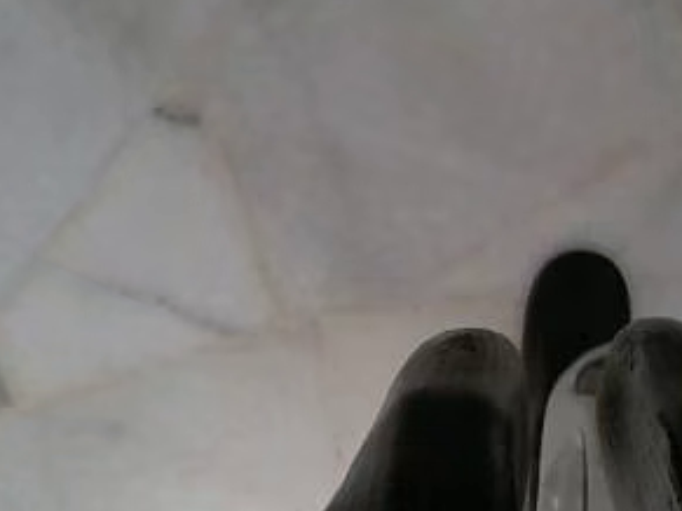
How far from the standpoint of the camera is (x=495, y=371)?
0.09m

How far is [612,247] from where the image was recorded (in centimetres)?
62.9

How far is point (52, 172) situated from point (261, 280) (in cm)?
16.6

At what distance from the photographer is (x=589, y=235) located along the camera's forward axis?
63.2cm

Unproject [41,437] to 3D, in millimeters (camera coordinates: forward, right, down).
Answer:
(705, -210, 130)

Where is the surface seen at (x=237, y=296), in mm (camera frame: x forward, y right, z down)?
(677, -70, 29)

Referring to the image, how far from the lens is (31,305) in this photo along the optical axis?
0.70 m

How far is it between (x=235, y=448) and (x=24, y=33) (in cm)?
32.6

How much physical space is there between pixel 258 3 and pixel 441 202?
0.19 m

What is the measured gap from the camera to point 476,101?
2.120 feet

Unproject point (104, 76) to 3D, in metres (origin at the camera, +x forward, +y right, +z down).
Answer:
(0.694, -0.162, -0.124)

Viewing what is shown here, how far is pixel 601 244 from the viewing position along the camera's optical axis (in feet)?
2.07

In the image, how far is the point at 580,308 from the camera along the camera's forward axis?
0.63 m

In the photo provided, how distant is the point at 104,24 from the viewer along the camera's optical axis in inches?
27.33

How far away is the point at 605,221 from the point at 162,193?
309mm

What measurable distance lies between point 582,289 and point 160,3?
353 millimetres

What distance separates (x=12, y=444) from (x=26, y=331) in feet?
0.27

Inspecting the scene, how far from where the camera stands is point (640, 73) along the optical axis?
0.63 metres
